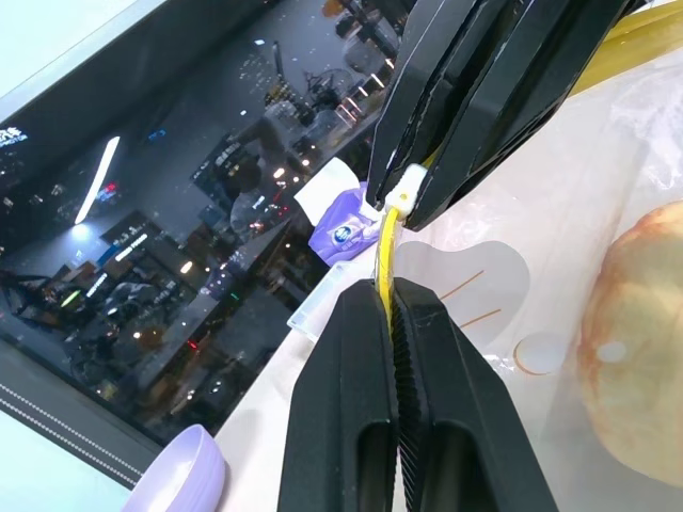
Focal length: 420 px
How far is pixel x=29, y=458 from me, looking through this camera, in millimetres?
611
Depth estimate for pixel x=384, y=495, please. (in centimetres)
6.5
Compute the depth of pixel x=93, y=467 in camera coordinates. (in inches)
25.7
